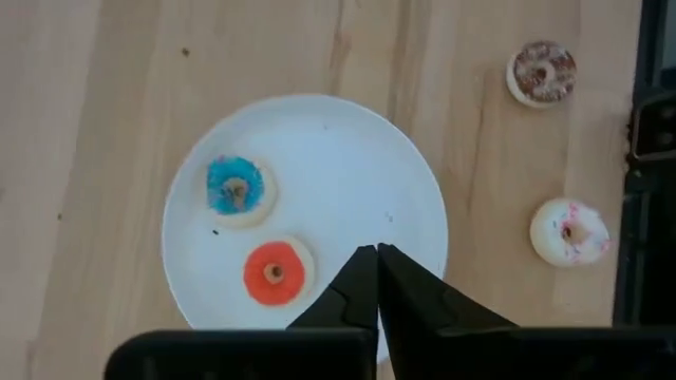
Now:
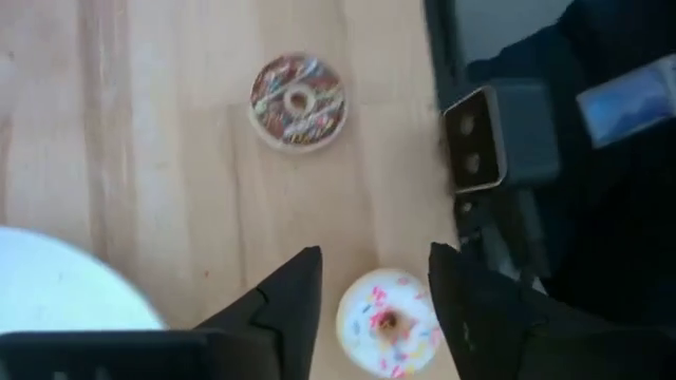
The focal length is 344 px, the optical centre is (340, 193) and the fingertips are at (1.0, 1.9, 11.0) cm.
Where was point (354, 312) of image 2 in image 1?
[553, 215]
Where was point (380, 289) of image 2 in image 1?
[574, 205]
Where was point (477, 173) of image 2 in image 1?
[666, 146]
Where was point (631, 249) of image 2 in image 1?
out of view
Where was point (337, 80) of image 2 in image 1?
[574, 65]
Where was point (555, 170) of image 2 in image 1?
out of view
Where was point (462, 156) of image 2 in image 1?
[653, 134]
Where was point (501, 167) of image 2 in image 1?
out of view
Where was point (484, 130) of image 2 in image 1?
out of view
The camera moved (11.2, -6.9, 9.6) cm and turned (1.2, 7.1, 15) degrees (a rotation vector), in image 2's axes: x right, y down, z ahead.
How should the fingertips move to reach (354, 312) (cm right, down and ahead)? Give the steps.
In image 1: (553, 215)
Lens distortion: small
With the camera's turn undone = (553, 215) rotated by (-1.2, -7.1, -15) degrees = (498, 174)
Disparity in x = 498 - 354 = 144 px
Pixels from centre = 498 - 340 = 158 px
Depth = (focal length * move right - pixels from centre * move ahead) / disparity = (344 * 11.2 - 158 * 9.6) / 144 = (3852.8 - 1516.8) / 144 = 2336 / 144 = 16.2 cm
Right of the camera = (x - centre x) * depth / focal length = (354 - 340) * 16.2 / 344 = 0.7 cm
Down from the camera = (y - centre y) * depth / focal length = (312 - 193) * 16.2 / 344 = 5.6 cm
Offset = (right, down, depth) - fingertips = (0.7, 5.6, 16.2) - (1.0, 1.9, 11.0) = (-0.3, 3.7, 5.2) cm
Is that point where the fingertips would close? no
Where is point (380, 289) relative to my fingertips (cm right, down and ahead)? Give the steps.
In image 1: (574, 205)
Lens distortion: small
With the camera's turn undone = (574, 205) rotated by (-1.2, -7.1, -15) degrees = (513, 160)
Disparity in x = 513 - 380 = 133 px
Pixels from centre = 513 - 340 = 173 px
Depth = (focal length * move right - pixels from centre * move ahead) / disparity = (344 * 11.2 - 173 * 9.6) / 133 = (3852.8 - 1660.8) / 133 = 2192 / 133 = 16.5 cm
Right of the camera = (x - centre x) * depth / focal length = (380 - 340) * 16.5 / 344 = 1.9 cm
Down from the camera = (y - centre y) * depth / focal length = (289 - 193) * 16.5 / 344 = 4.6 cm
Offset = (right, down, depth) - fingertips = (1.9, 4.6, 16.5) - (1.0, 1.9, 11.0) = (0.9, 2.7, 5.5) cm
Is that point where the fingertips would close? no
